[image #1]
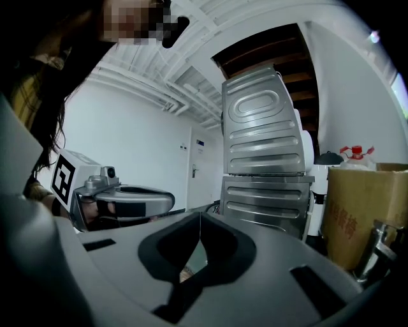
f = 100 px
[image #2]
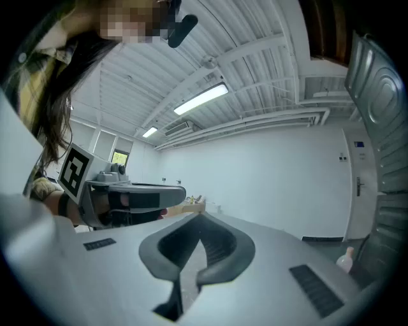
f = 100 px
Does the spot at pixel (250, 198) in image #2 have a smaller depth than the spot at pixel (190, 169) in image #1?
yes
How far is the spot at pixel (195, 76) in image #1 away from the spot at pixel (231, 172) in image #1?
approximately 1.80 m
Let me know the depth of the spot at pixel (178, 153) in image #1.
approximately 2.05 m
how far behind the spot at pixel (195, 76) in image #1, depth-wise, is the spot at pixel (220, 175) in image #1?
approximately 1.74 m
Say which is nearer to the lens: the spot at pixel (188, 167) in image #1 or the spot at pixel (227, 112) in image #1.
the spot at pixel (227, 112) in image #1
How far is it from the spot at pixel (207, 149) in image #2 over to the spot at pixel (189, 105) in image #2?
approximately 1.45 m
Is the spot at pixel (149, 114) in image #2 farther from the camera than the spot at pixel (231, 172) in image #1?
yes
